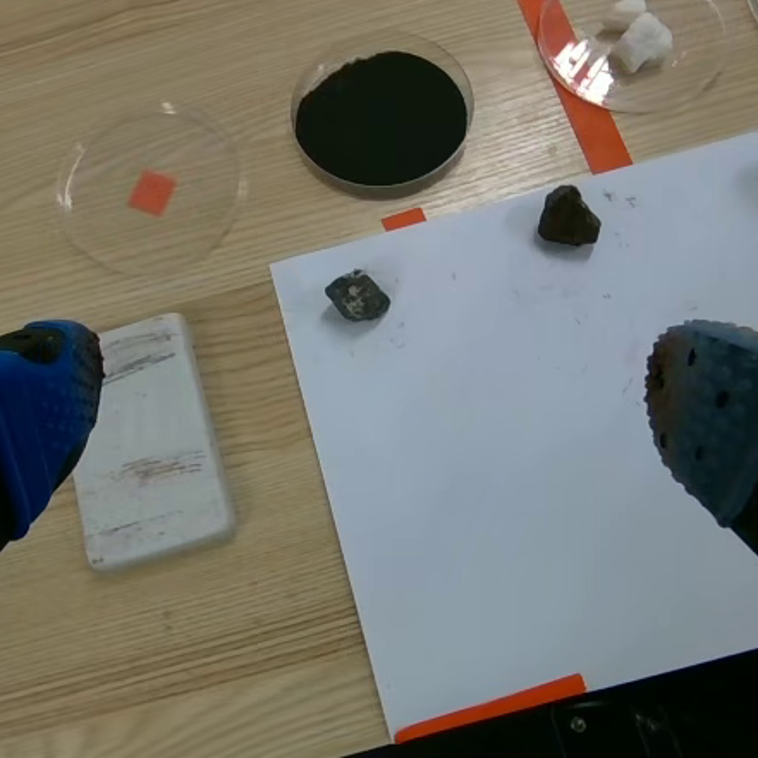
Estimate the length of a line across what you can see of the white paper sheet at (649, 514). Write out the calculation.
Physical size ≈ 17.5 cm
Edge pixels: (581, 249), (688, 663)
Apparent size = √((688 - 581)² + (663 - 249)²) = 428 px
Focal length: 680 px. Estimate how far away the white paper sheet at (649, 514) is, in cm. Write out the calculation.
Depth = focal length · physical size / apparent size = 680 · 17.5 / 428 = 27.8 cm
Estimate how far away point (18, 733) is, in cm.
27.0
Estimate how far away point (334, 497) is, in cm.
28.5
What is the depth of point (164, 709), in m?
0.268
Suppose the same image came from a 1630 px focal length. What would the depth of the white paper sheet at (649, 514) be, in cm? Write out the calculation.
Depth = focal length · physical size / apparent size = 1630 · 17.5 / 428 = 66.6 cm
